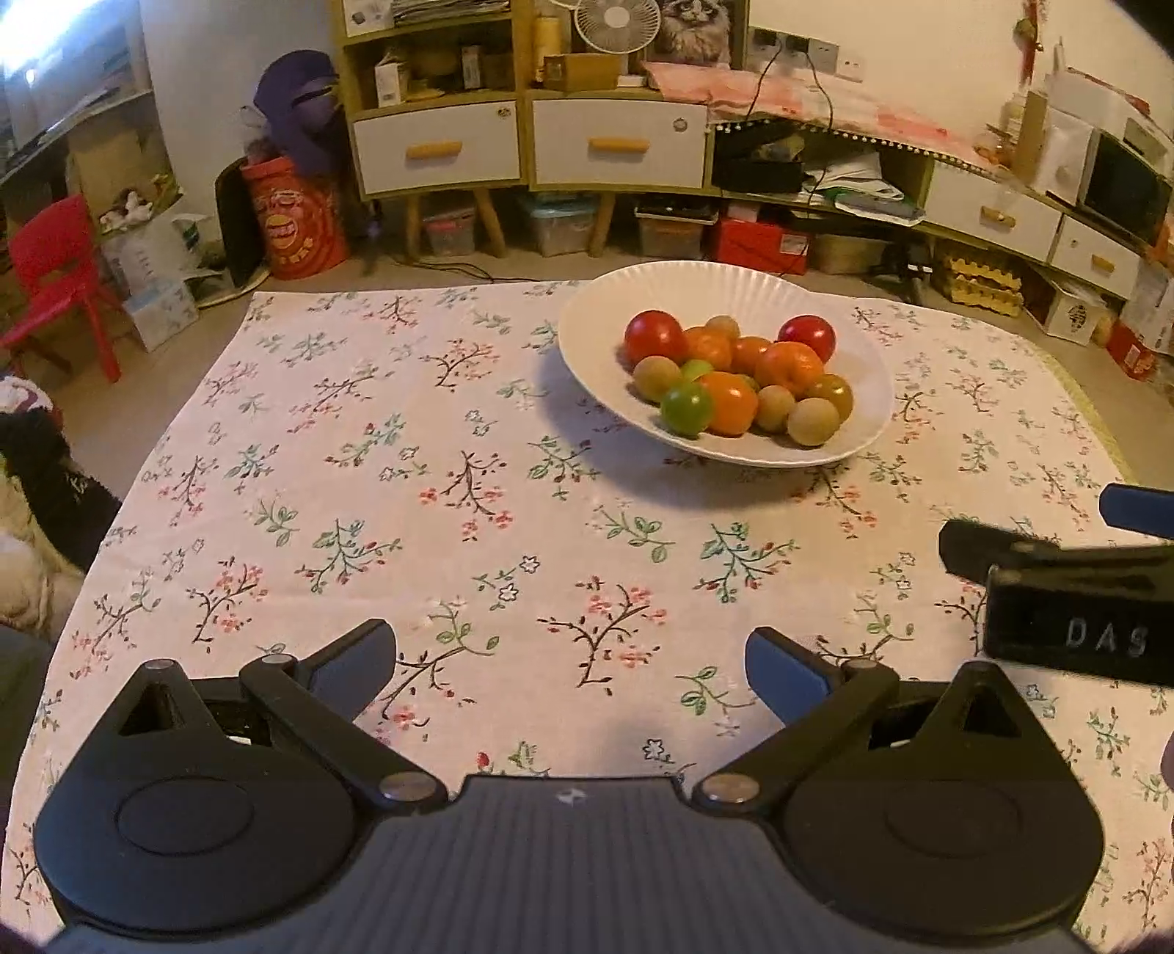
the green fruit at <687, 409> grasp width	0.026 m
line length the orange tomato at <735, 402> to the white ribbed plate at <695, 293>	0.139 m
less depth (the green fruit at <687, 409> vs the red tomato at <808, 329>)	the green fruit
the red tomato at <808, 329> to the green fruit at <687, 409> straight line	0.123 m
